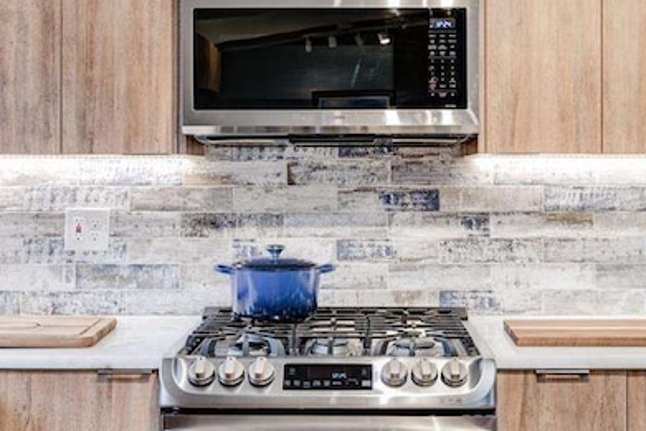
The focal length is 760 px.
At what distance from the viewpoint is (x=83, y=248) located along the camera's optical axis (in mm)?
2491

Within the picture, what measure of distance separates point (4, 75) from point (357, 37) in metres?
1.00

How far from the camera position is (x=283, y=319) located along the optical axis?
217 cm

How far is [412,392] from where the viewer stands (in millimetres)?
1799

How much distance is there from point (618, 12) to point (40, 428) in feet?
6.15

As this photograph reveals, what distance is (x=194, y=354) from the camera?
6.21ft

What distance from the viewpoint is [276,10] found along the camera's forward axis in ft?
6.79

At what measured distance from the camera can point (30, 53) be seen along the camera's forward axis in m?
2.17

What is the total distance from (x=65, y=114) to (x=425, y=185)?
1.10 metres

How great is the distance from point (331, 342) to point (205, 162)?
0.84m

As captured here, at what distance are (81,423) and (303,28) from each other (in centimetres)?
116

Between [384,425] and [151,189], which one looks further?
[151,189]

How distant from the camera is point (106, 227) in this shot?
8.17ft

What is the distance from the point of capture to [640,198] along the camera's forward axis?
7.85 ft

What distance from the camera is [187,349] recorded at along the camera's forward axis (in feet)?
6.35

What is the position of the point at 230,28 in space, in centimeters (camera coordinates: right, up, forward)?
(-25, 51, 208)

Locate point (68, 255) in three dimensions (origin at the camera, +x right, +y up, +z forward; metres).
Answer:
(-0.81, -0.13, 2.51)

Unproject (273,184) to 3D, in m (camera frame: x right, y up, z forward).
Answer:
(-0.16, 0.10, 2.46)

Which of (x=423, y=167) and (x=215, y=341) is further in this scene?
(x=423, y=167)

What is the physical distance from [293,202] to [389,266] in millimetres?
372
